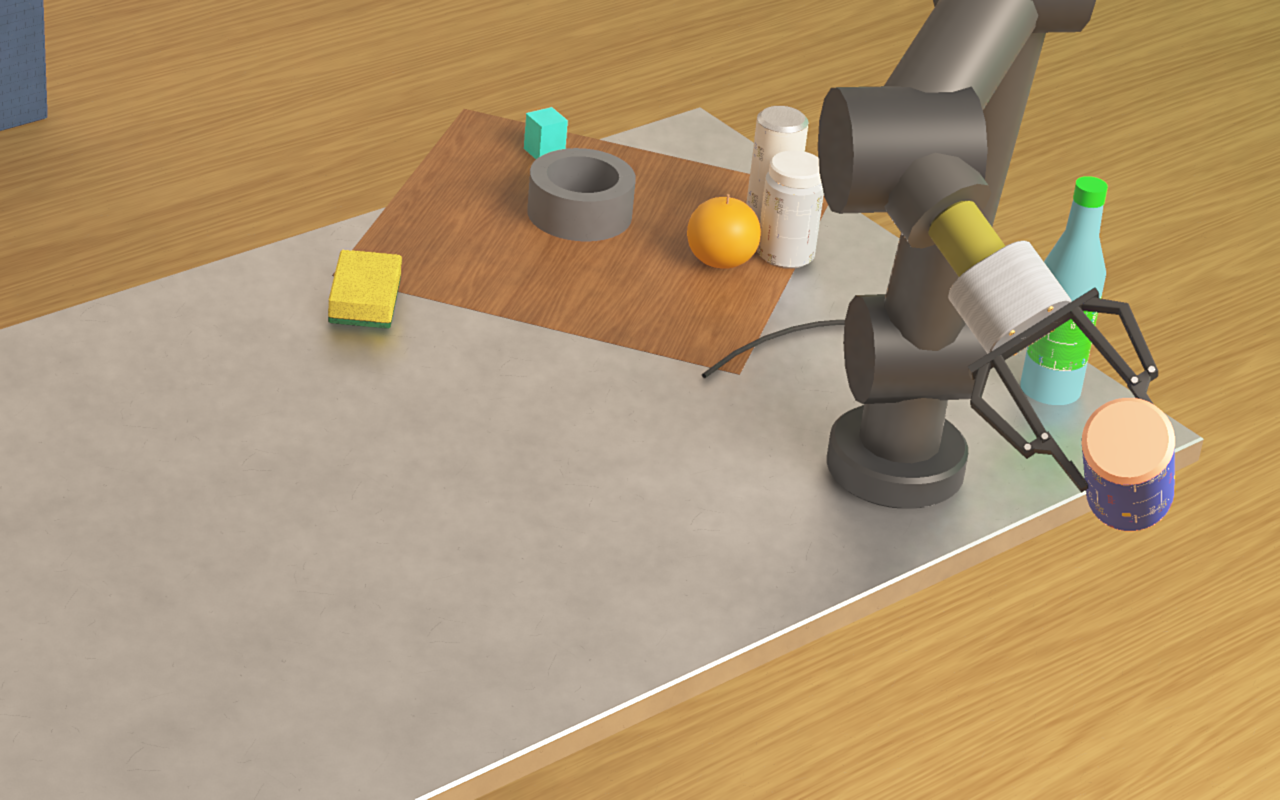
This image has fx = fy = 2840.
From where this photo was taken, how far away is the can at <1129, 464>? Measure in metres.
2.03
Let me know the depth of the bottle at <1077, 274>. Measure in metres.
2.68
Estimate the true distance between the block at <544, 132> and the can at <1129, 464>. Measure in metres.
1.16
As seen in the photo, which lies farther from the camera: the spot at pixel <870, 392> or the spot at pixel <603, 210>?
spot at pixel <603, 210>
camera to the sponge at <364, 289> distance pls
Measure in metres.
2.78
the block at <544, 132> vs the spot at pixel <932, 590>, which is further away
spot at pixel <932, 590>
